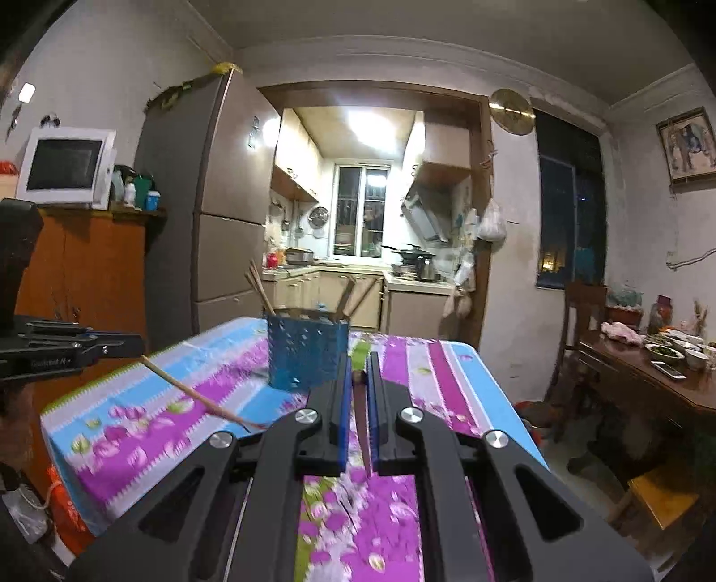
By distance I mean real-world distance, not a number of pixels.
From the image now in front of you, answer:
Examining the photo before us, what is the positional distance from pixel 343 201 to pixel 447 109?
2.35 meters

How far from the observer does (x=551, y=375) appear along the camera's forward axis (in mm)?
1587

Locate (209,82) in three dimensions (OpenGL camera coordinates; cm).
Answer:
(-69.6, 99.0, -83.2)

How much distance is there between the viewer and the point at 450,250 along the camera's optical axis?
2397 millimetres

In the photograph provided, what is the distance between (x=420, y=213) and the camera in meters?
2.68

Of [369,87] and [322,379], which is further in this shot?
[369,87]

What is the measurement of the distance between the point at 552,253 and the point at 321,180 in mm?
3057

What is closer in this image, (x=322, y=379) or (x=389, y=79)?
(x=322, y=379)

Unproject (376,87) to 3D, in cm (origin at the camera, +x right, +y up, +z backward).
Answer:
(10.7, 134.4, -139.5)

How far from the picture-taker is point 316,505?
0.745 feet

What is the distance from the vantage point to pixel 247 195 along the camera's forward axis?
3.983ft

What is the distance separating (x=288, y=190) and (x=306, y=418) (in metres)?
3.19

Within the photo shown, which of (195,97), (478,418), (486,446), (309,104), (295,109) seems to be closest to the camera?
(486,446)

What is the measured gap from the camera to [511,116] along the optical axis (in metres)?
1.34

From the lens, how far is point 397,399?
0.09 m

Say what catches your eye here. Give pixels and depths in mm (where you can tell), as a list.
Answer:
- yellow stool (662, 497)
- dark wooden side table (649, 381)
- blue perforated utensil holder (307, 358): 452 mm
- tall fridge (224, 215): 1056 mm
- orange cabinet (90, 278)

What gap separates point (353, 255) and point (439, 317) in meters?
2.19

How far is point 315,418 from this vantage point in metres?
0.08
